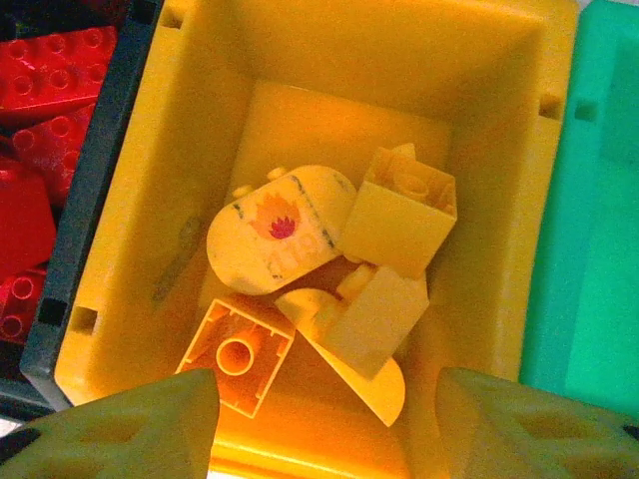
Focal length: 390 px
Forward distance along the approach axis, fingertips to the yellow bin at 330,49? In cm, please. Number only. 9.9
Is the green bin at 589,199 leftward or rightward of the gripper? right
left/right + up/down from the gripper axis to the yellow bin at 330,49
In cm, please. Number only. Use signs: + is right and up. 0.2, 7.3
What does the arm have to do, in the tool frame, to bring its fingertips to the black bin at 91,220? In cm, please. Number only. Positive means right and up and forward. -6.5, 3.1, 3.0
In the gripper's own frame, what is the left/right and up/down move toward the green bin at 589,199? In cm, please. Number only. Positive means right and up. 7.4, 3.5
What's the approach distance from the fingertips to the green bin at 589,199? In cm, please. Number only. 3.5
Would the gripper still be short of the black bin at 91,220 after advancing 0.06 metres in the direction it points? No
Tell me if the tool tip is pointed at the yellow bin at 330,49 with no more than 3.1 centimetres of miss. No
